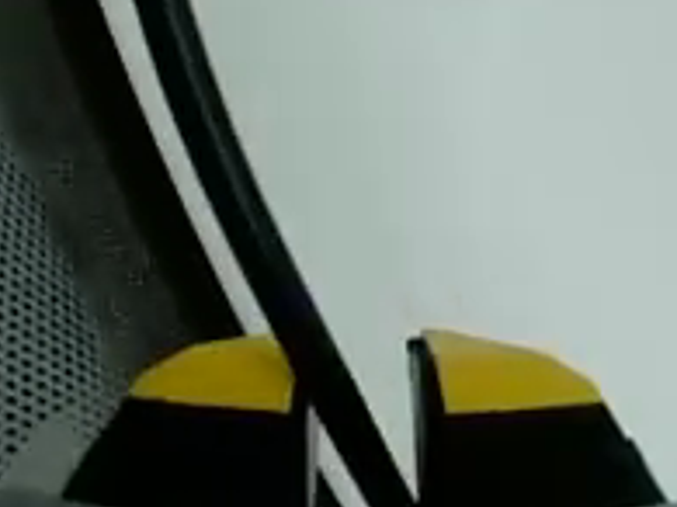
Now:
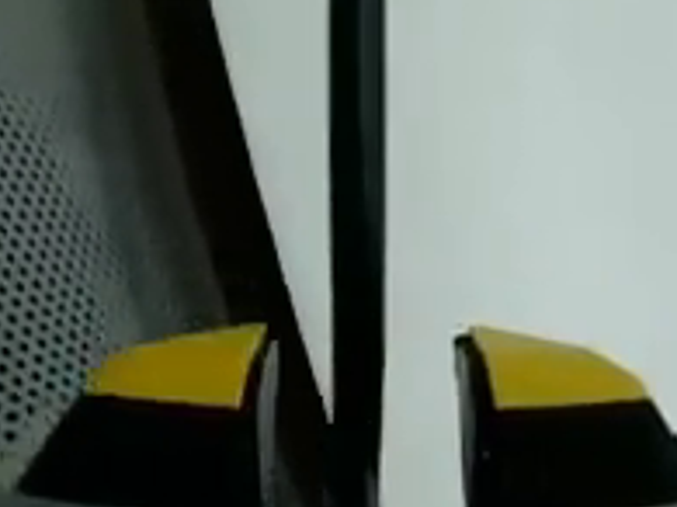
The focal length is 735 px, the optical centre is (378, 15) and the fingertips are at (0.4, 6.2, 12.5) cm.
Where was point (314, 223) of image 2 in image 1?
[195, 191]
